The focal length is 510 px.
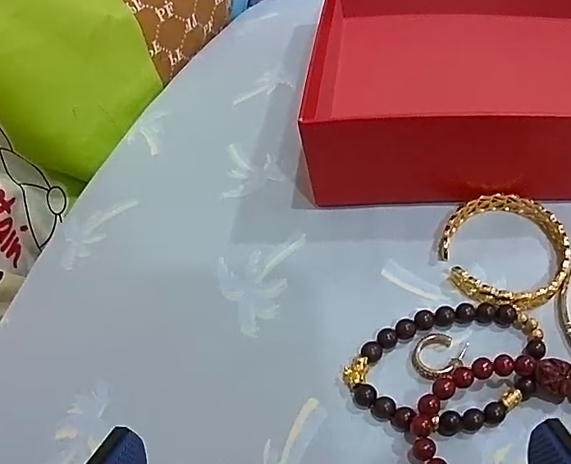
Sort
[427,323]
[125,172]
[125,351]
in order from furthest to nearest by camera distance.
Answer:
[125,172]
[125,351]
[427,323]

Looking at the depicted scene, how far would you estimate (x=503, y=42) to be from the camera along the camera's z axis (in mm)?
333

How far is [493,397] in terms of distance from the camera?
0.526 ft

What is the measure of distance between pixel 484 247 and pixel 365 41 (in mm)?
215

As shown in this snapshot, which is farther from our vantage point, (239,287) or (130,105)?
(130,105)

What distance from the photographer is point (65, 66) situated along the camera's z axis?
292mm

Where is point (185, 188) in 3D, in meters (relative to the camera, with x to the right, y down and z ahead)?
(-0.054, -0.024, 0.270)

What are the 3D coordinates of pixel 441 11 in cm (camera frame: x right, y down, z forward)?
(12.5, -18.6, 37.8)

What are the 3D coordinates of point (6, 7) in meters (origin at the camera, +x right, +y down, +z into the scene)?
(-0.168, -0.136, 0.248)

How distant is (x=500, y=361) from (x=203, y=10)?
37.0 centimetres

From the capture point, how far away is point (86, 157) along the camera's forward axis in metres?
0.320

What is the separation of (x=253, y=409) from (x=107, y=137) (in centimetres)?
23.0

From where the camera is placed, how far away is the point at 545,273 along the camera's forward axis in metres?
0.190

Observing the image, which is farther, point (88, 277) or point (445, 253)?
point (88, 277)

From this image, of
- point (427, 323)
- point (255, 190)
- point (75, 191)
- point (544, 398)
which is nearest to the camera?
point (544, 398)

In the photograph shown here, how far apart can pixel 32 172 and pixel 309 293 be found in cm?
22.2

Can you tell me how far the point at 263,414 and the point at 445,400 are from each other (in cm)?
6.5

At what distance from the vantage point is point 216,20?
0.428 metres

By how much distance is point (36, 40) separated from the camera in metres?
0.271

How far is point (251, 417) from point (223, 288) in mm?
63

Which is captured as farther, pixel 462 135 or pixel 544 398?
pixel 462 135

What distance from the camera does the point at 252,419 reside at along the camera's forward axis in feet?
0.565

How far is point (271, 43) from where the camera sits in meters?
0.386
